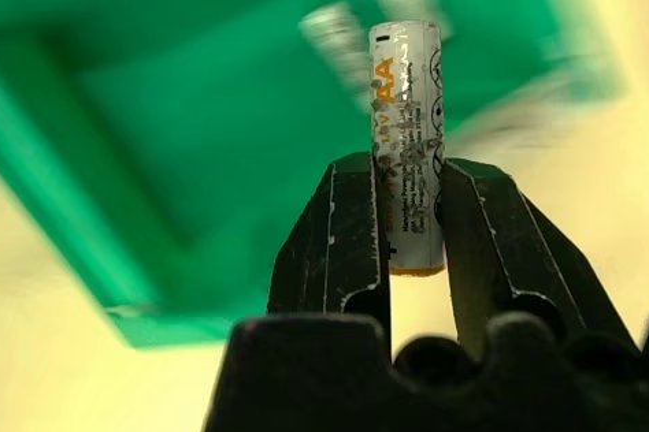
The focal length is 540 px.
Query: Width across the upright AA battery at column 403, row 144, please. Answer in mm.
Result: About 13 millimeters across.
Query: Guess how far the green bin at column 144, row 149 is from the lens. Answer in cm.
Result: The green bin at column 144, row 149 sits about 19.7 centimeters away.
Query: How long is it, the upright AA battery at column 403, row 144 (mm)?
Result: It's 48 millimeters long.
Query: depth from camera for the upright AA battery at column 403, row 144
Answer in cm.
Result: About 10.0 centimeters.
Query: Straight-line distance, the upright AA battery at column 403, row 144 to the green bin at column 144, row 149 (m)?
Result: Somewhere around 0.131 meters.
